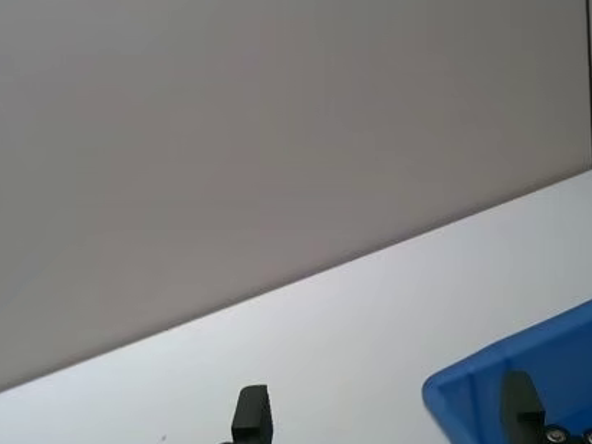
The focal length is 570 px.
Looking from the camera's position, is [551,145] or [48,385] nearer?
[48,385]

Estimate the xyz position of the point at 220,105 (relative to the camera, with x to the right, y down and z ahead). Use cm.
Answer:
(-6.2, -9.7, 47.8)

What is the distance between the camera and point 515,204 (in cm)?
57.1

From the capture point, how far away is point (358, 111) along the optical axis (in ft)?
1.681

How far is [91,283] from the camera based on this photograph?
504 mm

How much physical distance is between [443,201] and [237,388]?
28.0cm

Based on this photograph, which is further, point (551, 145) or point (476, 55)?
point (551, 145)

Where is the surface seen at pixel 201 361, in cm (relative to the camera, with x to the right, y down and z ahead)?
(-7.6, 11.4, 47.6)

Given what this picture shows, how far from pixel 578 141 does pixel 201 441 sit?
0.480 metres

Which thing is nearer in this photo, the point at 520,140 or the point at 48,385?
the point at 48,385

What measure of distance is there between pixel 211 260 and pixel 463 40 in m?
0.310

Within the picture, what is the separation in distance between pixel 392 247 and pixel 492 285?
0.116m

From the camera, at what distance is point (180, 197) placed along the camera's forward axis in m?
0.497

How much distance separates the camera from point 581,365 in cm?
31.1

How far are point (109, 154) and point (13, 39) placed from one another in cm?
10.4

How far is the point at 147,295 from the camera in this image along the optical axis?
0.522 m

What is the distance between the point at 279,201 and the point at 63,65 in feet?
0.675

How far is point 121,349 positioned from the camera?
0.517m

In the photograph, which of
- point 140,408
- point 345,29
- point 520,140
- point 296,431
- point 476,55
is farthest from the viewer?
point 520,140

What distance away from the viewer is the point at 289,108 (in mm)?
495

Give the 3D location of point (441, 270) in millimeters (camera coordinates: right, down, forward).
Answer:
(132, 44, 503)

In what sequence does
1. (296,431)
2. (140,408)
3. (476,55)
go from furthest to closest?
(476,55), (140,408), (296,431)

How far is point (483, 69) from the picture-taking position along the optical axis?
0.529m
